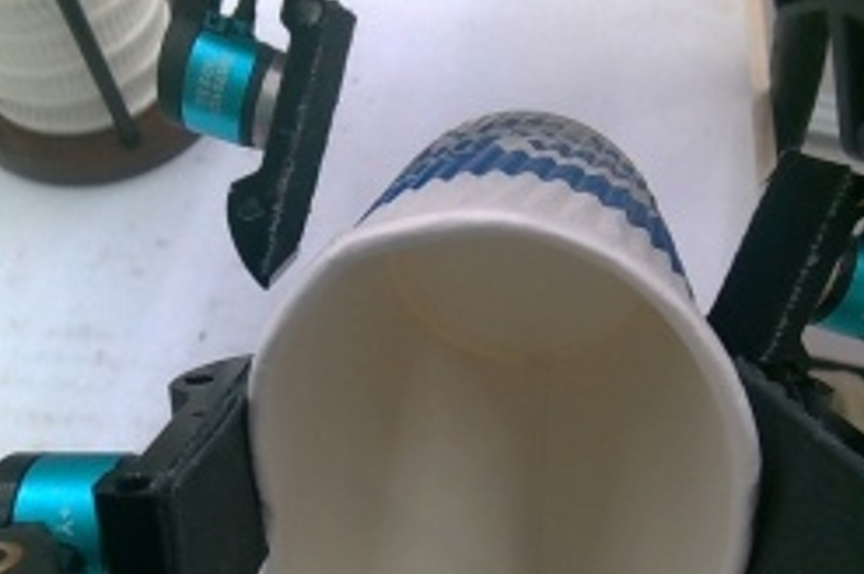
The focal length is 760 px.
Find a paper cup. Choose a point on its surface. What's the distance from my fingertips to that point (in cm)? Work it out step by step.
Where the fingertips would meet: at (488, 451), depth: about 11.4 cm
Paper cup: at (501, 421), depth: about 14.8 cm
Ahead = object depth - fingertip depth = 14.8 - 11.4 = 3.4 cm
Right of the fingertips: about 0.6 cm
Down from the fingertips: about -0.3 cm
Total distance = sqrt(ahead^2 + right^2 + down^2) = sqrt(3.4^2 + 0.6^2 + (-0.3)^2) = 3.5 cm
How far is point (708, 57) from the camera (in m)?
0.333
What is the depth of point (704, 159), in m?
0.308
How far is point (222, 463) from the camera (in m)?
0.084
